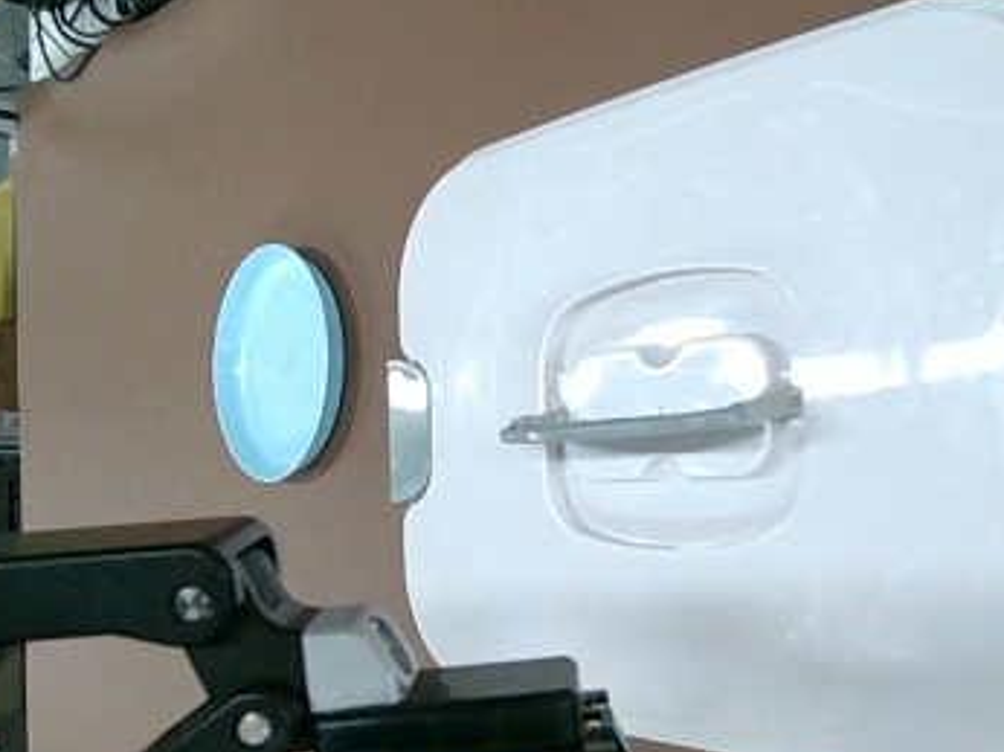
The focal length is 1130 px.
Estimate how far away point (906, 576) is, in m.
0.333
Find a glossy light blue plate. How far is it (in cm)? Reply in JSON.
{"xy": [282, 349], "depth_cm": 86.5}
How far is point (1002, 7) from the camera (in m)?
0.317
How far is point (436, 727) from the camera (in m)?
0.157
